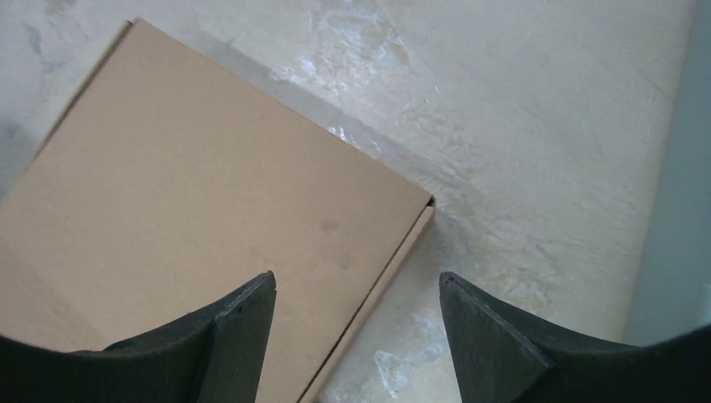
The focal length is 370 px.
The camera sees pixel (645,69) at a depth of 10.0 inches.
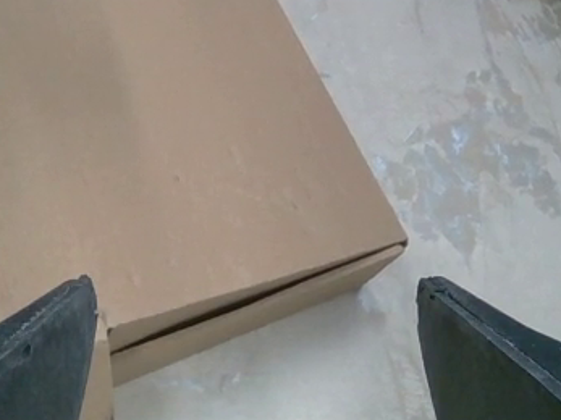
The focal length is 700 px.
The camera sees pixel (28,280) at a depth of 10.9 inches.
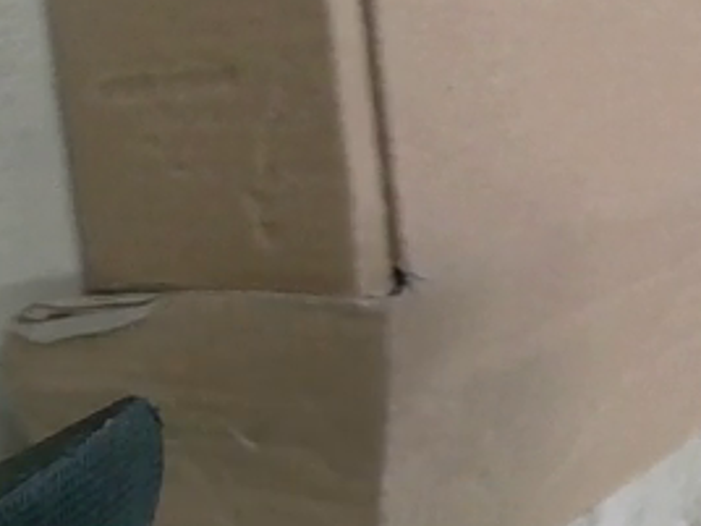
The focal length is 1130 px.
The camera sees pixel (370,35) at a depth of 5.6 inches.
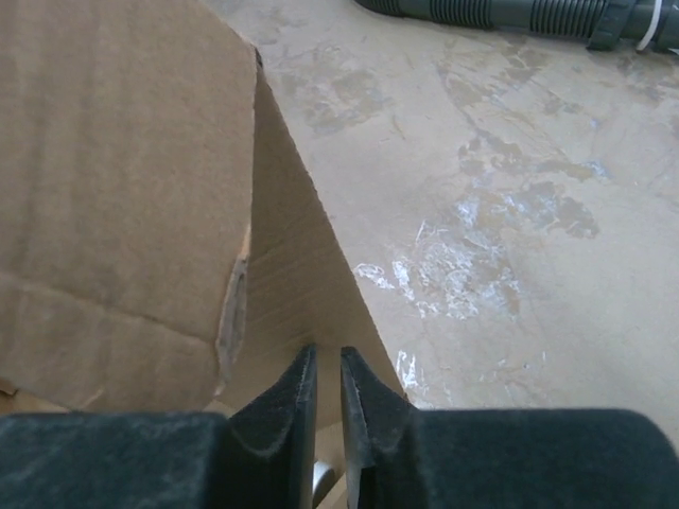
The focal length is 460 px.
The camera sees pixel (377,225) at a depth of 14.2 inches.
